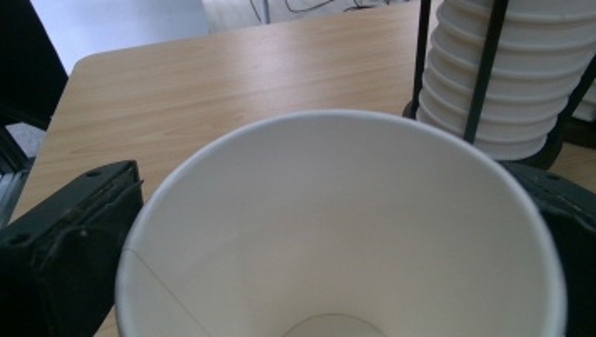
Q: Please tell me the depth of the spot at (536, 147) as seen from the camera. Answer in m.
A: approximately 0.232 meters
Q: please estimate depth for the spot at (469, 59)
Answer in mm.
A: approximately 204 millimeters
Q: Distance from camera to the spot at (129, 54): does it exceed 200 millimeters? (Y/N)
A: Y
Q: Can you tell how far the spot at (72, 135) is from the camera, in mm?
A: approximately 301 millimeters
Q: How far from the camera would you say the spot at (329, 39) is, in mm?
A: approximately 419 millimeters
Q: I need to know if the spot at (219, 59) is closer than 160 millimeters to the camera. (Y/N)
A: N
